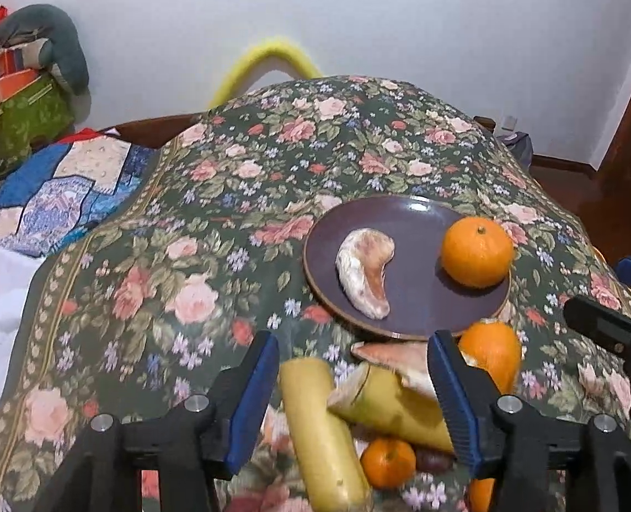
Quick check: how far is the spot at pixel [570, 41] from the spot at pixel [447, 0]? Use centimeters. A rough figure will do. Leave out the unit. 79
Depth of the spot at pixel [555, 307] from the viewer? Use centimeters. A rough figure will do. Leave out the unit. 28
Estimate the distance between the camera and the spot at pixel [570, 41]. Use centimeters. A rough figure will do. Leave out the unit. 114
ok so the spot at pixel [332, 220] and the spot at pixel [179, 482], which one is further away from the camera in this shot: spot at pixel [332, 220]
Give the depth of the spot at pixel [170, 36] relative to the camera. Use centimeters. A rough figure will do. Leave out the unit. 110
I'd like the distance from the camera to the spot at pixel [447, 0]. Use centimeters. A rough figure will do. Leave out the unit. 107
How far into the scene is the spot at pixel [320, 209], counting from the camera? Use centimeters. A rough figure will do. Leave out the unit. 38
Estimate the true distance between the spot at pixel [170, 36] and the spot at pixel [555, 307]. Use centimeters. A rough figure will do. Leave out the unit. 153
